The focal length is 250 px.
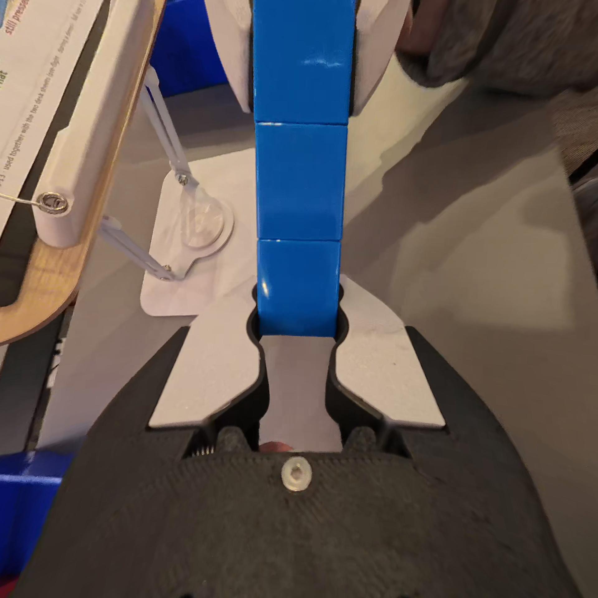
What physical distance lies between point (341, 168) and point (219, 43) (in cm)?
6.6

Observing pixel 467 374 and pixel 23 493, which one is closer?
pixel 467 374

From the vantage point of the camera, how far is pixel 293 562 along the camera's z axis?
0.039 meters

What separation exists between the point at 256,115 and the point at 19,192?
141 mm

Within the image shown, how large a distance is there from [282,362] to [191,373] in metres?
0.186

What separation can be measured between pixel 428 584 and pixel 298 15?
0.139 m

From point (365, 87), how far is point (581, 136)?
5.062ft

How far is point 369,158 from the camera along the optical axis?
0.290m

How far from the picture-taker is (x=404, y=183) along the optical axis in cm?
27.0

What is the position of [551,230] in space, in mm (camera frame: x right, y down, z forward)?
(221, -60, 220)

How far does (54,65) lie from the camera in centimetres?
15.2

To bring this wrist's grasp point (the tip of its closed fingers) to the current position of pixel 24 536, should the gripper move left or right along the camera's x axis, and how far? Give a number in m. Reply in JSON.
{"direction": "left", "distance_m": 0.306}

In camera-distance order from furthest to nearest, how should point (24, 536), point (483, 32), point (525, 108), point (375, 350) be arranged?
point (24, 536)
point (525, 108)
point (483, 32)
point (375, 350)

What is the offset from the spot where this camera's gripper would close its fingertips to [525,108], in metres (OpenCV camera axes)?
(0.231, -0.184, 0.113)

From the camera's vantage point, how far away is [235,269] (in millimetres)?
295

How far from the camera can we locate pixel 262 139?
0.283 feet

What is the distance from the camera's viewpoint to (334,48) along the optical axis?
81 millimetres

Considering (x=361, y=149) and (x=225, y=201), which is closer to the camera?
(x=361, y=149)

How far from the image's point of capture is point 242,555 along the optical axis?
0.039 metres

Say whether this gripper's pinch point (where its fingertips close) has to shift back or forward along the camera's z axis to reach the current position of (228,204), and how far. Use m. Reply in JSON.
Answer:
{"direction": "forward", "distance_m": 0.179}

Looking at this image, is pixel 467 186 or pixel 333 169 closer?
pixel 333 169

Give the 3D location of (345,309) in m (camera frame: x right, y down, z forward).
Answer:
(0.019, 0.004, 0.100)

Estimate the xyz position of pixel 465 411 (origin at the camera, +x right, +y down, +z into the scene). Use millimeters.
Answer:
(43, 29, 64)

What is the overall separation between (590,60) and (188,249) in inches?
16.75

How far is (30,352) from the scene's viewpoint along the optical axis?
1.167 feet

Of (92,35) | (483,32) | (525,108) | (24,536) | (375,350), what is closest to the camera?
(375,350)

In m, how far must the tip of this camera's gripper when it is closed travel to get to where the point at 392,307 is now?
0.133
